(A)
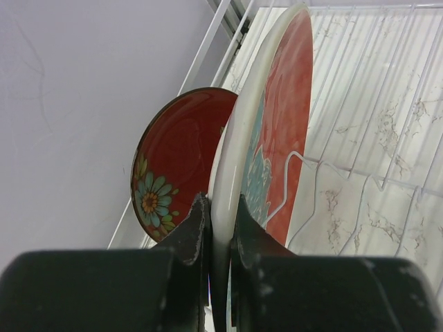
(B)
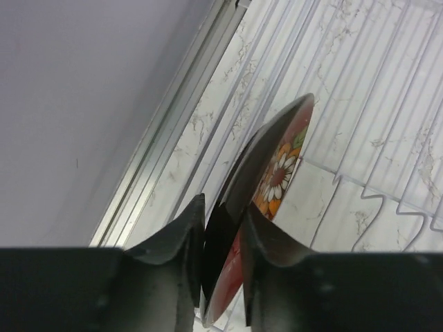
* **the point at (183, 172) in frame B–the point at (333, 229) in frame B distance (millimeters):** 155
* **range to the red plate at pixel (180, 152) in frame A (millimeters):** 240
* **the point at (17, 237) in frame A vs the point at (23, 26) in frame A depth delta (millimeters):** 50
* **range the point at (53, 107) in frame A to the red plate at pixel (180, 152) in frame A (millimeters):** 146
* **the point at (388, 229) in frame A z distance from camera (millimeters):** 251
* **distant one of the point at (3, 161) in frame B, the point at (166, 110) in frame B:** point at (166, 110) in frame B
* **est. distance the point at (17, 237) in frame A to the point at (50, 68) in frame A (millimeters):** 180
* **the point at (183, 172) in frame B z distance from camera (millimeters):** 274
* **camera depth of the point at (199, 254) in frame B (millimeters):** 99
